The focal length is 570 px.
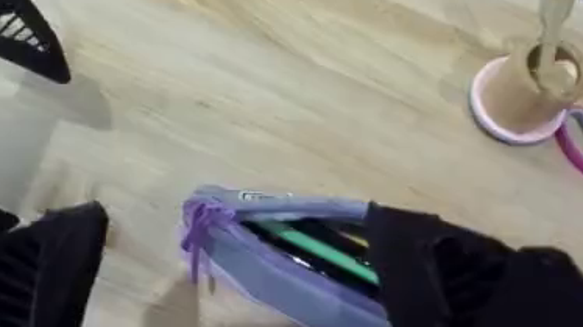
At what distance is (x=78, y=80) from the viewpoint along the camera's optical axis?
48.5 cm

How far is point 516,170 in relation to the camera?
0.508m

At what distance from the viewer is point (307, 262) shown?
0.420 metres

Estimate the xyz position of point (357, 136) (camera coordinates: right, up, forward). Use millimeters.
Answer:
(56, 23, 500)

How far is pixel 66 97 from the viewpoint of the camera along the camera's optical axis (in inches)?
18.84

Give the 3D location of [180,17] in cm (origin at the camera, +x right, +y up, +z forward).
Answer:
(-10.2, 13.3, 51.6)

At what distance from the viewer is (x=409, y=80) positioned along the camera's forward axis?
0.524 metres

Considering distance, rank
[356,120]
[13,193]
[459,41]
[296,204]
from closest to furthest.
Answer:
[296,204] → [13,193] → [356,120] → [459,41]

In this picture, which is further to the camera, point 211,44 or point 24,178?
point 211,44

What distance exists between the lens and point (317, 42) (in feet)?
1.720

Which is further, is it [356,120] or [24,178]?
[356,120]

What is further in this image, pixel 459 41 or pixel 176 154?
pixel 459 41

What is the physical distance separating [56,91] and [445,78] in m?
0.343

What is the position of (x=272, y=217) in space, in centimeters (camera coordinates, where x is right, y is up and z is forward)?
(-1.3, -3.5, 37.0)

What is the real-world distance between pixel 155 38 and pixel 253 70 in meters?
0.094

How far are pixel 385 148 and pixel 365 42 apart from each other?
4.03 inches

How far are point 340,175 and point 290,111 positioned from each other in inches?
2.78

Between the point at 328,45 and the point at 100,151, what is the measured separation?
223 mm

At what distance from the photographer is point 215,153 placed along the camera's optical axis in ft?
1.575

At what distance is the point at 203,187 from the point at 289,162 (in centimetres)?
7.6

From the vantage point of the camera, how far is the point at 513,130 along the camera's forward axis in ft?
1.640

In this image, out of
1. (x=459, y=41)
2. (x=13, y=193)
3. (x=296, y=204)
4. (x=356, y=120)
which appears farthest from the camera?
(x=459, y=41)

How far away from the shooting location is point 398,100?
1.693ft
